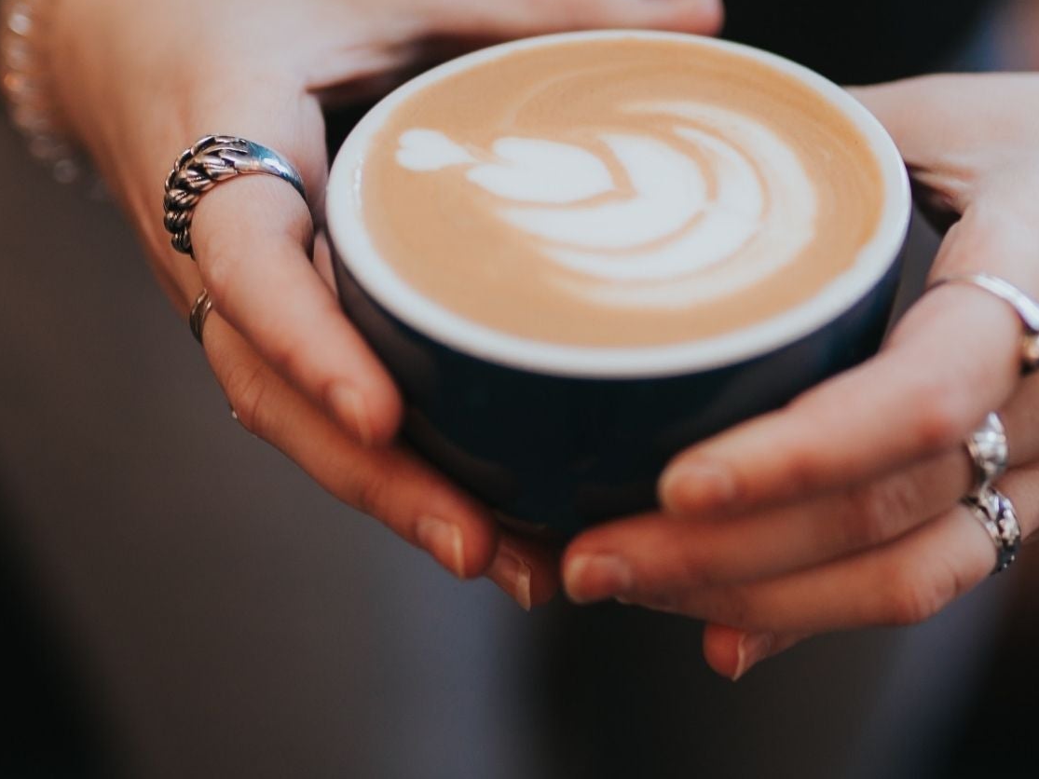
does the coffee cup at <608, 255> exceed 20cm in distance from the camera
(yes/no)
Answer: Yes
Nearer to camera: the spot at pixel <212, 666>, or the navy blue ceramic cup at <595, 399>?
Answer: The navy blue ceramic cup at <595, 399>
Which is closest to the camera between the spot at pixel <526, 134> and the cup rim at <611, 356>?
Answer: The cup rim at <611, 356>
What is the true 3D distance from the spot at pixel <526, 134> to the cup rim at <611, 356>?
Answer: About 6.7cm
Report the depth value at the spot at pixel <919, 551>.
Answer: About 35.4cm
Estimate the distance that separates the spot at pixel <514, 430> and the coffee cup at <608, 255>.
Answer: About 3.6cm
